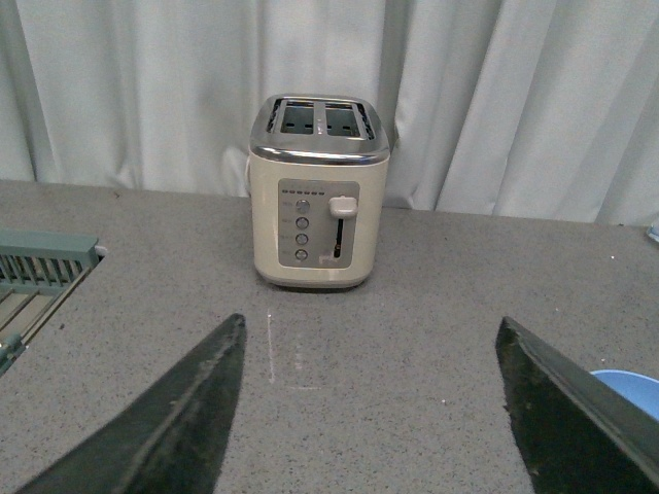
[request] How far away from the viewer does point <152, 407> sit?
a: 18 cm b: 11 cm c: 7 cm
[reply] c: 7 cm
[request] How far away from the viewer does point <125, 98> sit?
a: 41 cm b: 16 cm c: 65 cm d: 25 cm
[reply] c: 65 cm
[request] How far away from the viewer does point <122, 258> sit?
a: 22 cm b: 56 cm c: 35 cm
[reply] b: 56 cm
